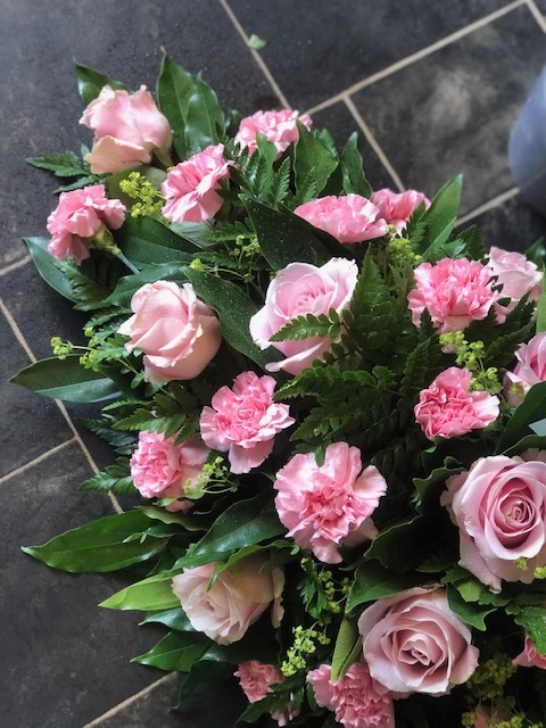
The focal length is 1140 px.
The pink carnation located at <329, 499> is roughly 6 centimeters across.
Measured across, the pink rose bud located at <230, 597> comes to 6 centimeters.
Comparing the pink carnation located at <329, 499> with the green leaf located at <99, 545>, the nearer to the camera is the pink carnation.
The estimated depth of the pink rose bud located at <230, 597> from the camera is 67 centimeters.
